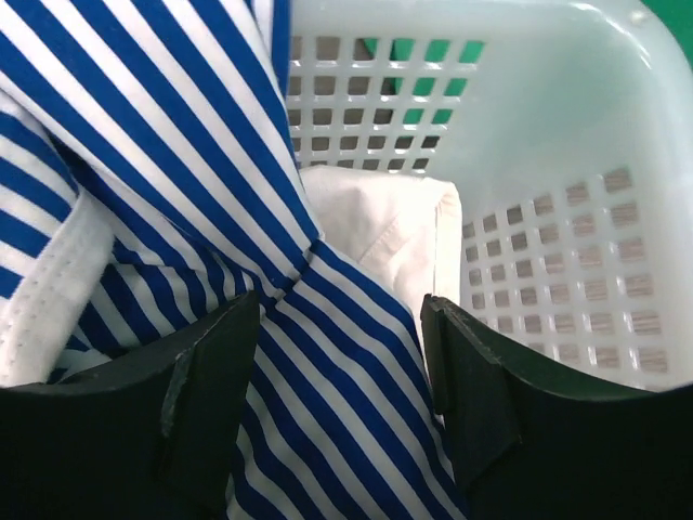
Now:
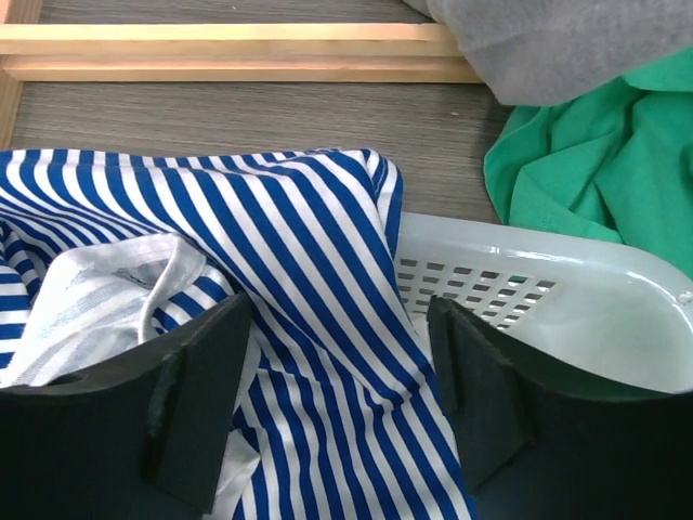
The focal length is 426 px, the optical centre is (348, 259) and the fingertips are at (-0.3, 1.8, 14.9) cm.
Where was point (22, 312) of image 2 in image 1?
out of view
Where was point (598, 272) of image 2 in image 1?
[534, 11]
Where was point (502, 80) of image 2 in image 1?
out of view
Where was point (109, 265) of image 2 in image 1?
out of view
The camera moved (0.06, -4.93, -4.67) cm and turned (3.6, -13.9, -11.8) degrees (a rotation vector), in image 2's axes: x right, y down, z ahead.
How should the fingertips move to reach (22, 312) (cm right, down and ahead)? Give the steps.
In image 1: out of view, so can't triangulate
Estimated depth ≈ 14.1 cm
Right of the camera ≈ -11.0 cm
Down from the camera ≈ 1.8 cm
From the fingertips = (right, down, depth) - fingertips = (-11.0, 1.8, 14.1) - (-0.3, 1.8, 14.9) = (-10.7, 0.0, -0.8) cm
Would the fingertips close on that exact spot? no
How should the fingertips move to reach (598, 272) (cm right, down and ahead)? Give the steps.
In image 1: (534, 11)
Lens distortion: small
Corrected for the turn = (534, 11) rotated by (-3.6, 13.9, 11.8) degrees = (719, 67)
Parallax in y = 67 - 272 = -205 px
Pixels from centre = 67 - 259 = -192 px
Depth = (focal length · move down - pixels from centre · move ahead) / parallax = (426 · (-4.93) - (-192) · (-4.67)) / (-205) = (-2100.18 - 896.64) / (-205) = -2996.82 / (-205) = 14.6 cm
Right of the camera = (x - centre x) · depth / focal length = (598 - 348) · 14.6 / 426 = 8.6 cm
Down from the camera = (y - centre y) · depth / focal length = (272 - 259) · 14.6 / 426 = 0.4 cm
From the fingertips = (right, down, depth) - fingertips = (8.6, 0.4, 14.6) - (-0.3, 1.8, 14.9) = (8.9, -1.4, -0.3) cm
Would the fingertips close on that exact spot? no
